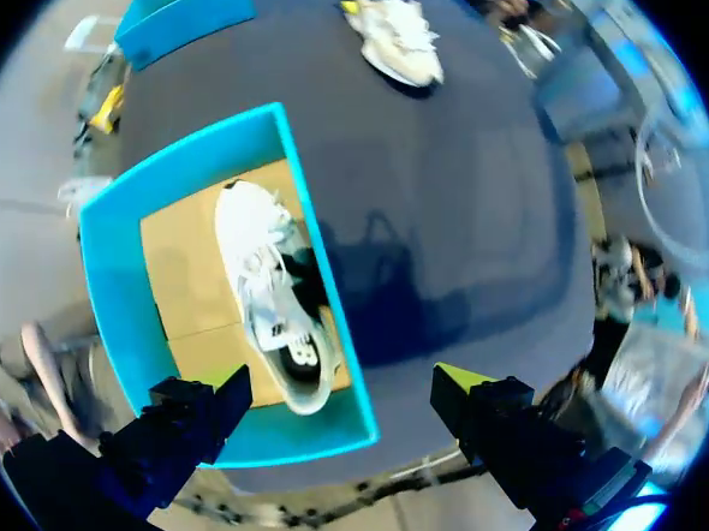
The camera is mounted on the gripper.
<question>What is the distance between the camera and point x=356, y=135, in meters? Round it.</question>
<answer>0.36 meters</answer>
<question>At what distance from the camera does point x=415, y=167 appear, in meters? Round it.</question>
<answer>0.38 meters</answer>
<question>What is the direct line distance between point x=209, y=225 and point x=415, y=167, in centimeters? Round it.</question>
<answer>33 centimeters</answer>
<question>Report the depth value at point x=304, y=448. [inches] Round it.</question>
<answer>9 inches</answer>
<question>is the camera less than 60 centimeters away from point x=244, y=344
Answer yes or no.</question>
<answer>Yes</answer>
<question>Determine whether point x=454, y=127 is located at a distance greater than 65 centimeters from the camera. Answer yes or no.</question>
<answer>No</answer>
